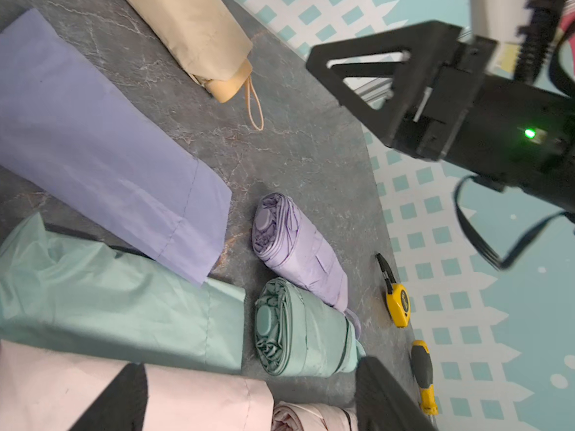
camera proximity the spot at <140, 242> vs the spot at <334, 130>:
The spot at <140, 242>
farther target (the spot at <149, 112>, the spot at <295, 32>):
The spot at <295, 32>
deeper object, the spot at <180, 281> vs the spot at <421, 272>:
The spot at <421, 272>
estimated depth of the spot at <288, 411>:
26.3 centimetres
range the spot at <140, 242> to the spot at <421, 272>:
65.6 centimetres
